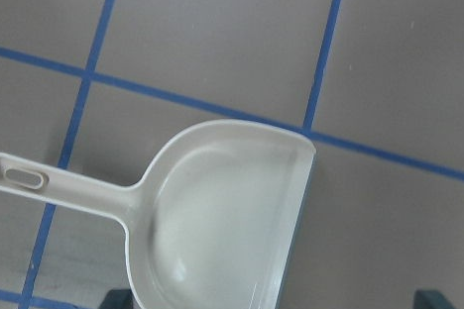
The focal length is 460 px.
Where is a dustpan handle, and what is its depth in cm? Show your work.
Location: (6, 172)
Endpoints: (51, 203), (61, 169)
Size in pixels = √((61 − 51)² + (203 − 169)²) = 35 px
Actual size ≈ 3.4 cm
Depth = focal length × actual size / size in pixels = 460 × 3.4 / 35 = 44.7 cm
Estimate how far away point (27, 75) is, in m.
0.485
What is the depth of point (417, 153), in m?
0.513
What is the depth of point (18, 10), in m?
0.491
